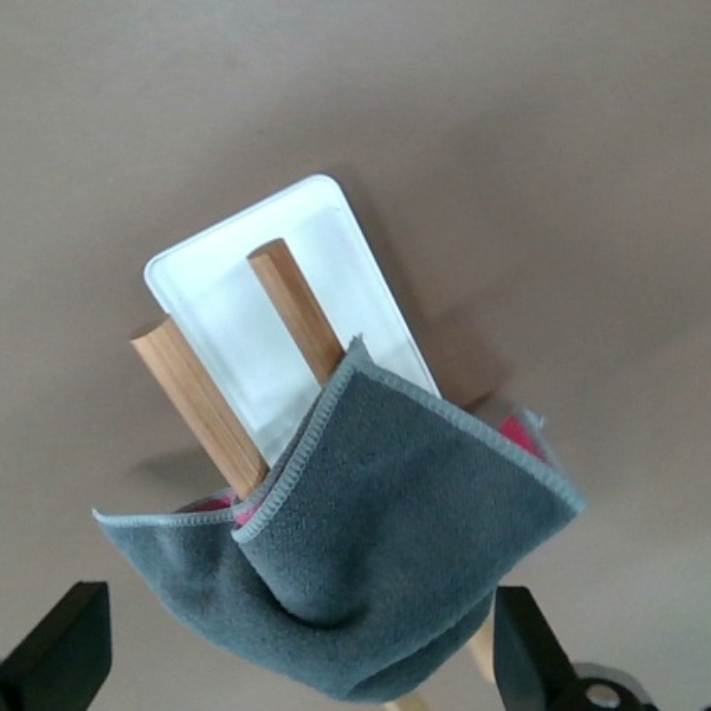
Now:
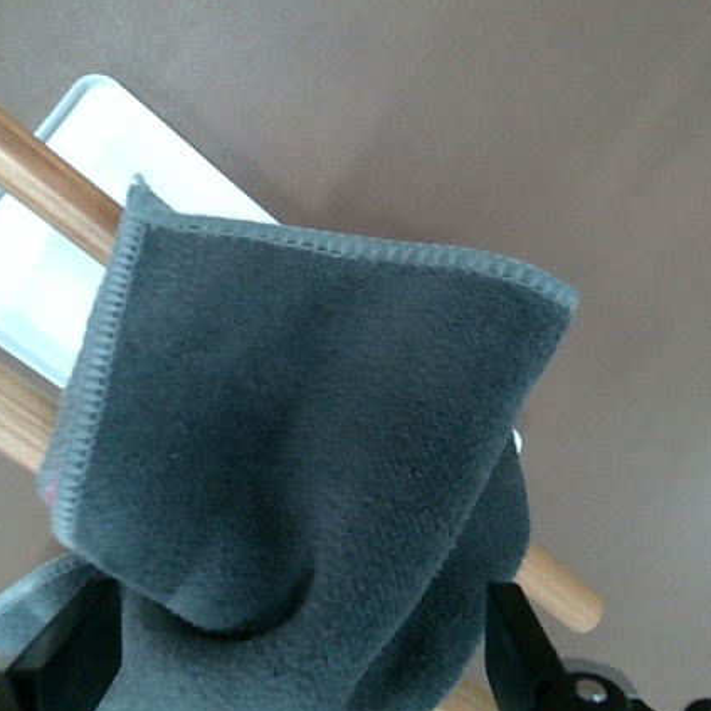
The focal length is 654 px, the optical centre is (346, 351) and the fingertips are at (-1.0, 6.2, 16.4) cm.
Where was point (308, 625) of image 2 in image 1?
[360, 642]
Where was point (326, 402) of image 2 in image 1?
[413, 512]
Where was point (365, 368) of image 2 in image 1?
[445, 504]
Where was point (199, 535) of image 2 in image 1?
[316, 567]
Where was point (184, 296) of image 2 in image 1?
[362, 426]
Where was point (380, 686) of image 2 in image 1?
[374, 681]
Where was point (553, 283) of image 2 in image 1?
[575, 496]
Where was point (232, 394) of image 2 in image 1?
[364, 490]
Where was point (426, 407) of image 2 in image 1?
[473, 547]
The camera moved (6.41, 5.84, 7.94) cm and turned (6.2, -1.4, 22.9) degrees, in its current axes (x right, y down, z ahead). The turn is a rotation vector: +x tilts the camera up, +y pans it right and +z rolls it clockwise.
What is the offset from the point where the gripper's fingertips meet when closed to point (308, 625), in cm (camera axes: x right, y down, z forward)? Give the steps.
In image 1: (360, 642)
Lens distortion: small
Corrected for the turn = (360, 642) rotated by (-6.2, 1.4, -22.9) degrees = (510, 697)
Shift in x = 510 - 308 = 202 px
Pixels from centre = 510 - 346 = 164 px
Depth = (focal length · move right - pixels from centre · move ahead) / shift = (654 · 6.41 - 164 · 7.94) / 202 = (4192.14 - 1302.16) / 202 = 2889.98 / 202 = 14.3 cm
Right of the camera = (x - centre x) · depth / focal length = (308 - 346) · 14.3 / 654 = -0.8 cm
Down from the camera = (y - centre y) · depth / focal length = (625 - 351) · 14.3 / 654 = 6.0 cm
Offset = (right, down, depth) - fingertips = (-0.8, 6.0, 14.3) - (-1.0, 6.2, 16.4) = (0.2, -0.2, -2.1) cm
If I closed now, would that point be between the fingertips? yes
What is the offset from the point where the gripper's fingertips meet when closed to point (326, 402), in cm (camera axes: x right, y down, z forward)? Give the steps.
In image 1: (413, 512)
Lens distortion: small
Corrected for the turn = (413, 512) rotated by (-6.2, 1.4, -22.9) degrees = (505, 544)
Shift in x = 505 - 326 = 179 px
Pixels from centre = 505 - 346 = 159 px
Depth = (focal length · move right - pixels from centre · move ahead) / shift = (654 · 6.41 - 159 · 7.94) / 179 = (4192.14 - 1262.46) / 179 = 2929.68 / 179 = 16.4 cm
Right of the camera = (x - centre x) · depth / focal length = (326 - 346) · 16.4 / 654 = -0.5 cm
Down from the camera = (y - centre y) · depth / focal length = (402 - 351) · 16.4 / 654 = 1.3 cm
Offset = (right, down, depth) - fingertips = (-0.5, 1.3, 16.4) - (-1.0, 6.2, 16.4) = (0.5, -4.9, 0.0) cm
If I closed now, would that point be between the fingertips? no
